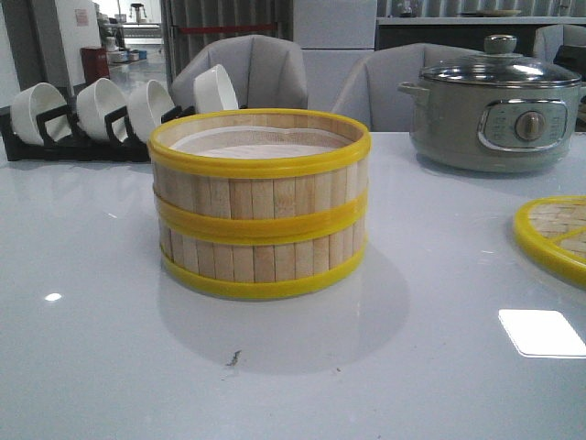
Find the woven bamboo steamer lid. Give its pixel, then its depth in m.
(550, 232), 0.468 m
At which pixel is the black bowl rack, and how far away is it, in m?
(60, 137), 0.847 m
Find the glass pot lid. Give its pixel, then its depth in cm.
(500, 62), 69.7 cm
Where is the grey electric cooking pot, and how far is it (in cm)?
(461, 127), 66.5 cm
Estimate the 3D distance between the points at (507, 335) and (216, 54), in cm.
146.9
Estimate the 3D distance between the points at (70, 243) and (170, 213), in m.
0.18
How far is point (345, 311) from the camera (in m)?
0.39
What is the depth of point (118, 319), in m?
0.38
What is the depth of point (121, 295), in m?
0.41
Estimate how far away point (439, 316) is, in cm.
38.3
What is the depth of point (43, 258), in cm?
47.7
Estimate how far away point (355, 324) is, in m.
0.38
